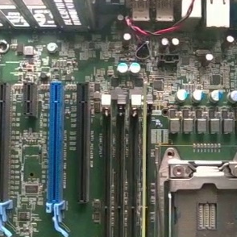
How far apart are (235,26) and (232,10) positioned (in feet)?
0.04

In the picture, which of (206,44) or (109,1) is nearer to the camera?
(109,1)

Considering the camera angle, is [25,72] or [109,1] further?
[25,72]

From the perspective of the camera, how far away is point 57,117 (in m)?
0.24

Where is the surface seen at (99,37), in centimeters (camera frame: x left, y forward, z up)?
(1.5, 25.6, 6.4)

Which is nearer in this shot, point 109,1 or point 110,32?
point 109,1

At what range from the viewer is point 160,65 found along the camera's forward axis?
251mm

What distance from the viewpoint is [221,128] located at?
246mm

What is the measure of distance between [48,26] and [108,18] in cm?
4.7

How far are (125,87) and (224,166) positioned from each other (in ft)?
0.32

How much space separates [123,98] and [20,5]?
0.304 ft

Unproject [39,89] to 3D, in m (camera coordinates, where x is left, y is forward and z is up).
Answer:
(0.062, 0.253, 0.023)

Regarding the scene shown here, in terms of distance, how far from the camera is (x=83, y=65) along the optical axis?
0.833 ft

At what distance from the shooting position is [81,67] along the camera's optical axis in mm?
254

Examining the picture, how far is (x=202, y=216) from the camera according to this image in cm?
23.9

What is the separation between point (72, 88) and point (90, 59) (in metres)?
0.03

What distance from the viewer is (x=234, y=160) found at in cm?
24.4

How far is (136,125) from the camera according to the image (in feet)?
0.81

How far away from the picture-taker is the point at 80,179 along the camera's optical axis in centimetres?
23.9

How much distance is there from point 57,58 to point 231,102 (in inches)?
5.59

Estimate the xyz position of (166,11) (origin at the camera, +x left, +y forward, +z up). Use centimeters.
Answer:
(-3.6, 24.0, 8.0)
